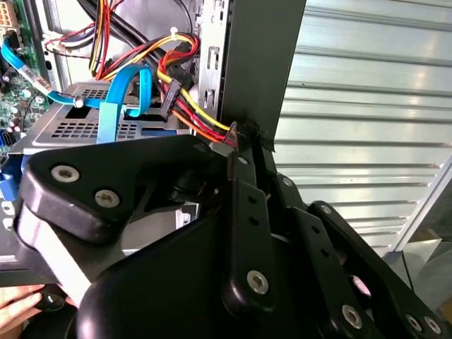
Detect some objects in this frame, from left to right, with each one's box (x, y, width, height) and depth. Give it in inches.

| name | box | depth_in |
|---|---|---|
| green circuit board | [0, 0, 49, 153] | 10.9 |
| blue flat cable | [1, 38, 151, 79] | 9.0 |
| black cable connector | [4, 30, 16, 21] | 9.3 |
| red and yellow wire | [89, 0, 33, 80] | 8.8 |
| blue flat cable | [97, 64, 55, 79] | 5.2 |
| black cable connector | [160, 79, 22, 40] | 5.9 |

